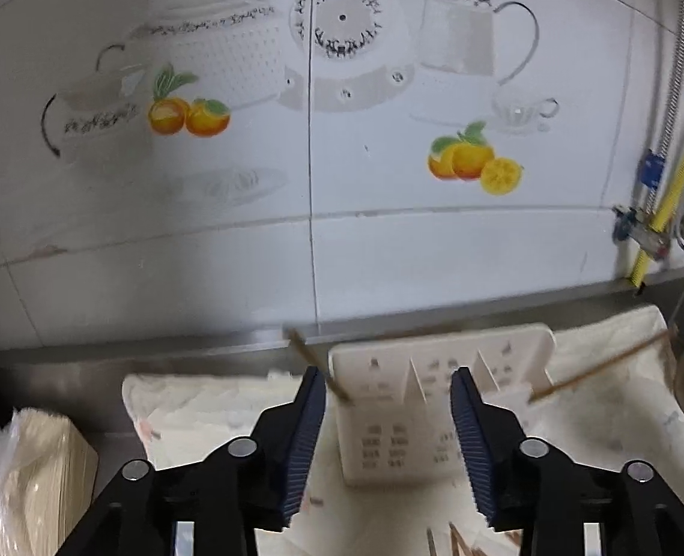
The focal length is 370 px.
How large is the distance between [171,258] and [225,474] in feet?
0.89

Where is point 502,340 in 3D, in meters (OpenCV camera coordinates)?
(0.141, 0.056, 0.302)

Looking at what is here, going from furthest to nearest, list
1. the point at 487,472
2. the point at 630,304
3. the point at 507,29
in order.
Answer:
1. the point at 630,304
2. the point at 507,29
3. the point at 487,472

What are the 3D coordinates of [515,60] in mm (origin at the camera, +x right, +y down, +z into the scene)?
(145, -192, 256)

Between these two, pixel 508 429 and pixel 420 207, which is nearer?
pixel 508 429

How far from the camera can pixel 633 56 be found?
0.829 ft

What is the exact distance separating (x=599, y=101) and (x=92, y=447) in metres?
0.69

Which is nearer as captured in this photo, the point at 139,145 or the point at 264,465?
the point at 264,465

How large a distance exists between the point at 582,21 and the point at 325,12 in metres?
0.25

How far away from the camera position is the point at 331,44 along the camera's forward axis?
23.6cm

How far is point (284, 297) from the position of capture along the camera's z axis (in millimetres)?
347

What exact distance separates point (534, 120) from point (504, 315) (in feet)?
0.69

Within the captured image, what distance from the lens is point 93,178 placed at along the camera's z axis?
0.825 ft

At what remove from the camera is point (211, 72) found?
0.23m

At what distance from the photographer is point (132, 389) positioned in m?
0.30

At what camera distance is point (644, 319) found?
42.8 centimetres

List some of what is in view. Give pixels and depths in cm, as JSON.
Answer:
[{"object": "white quilted cloth", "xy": [624, 436], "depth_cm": 32.3}, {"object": "cream plastic utensil caddy", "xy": [402, 436], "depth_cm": 26.1}]

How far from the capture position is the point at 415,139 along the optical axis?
0.29 metres
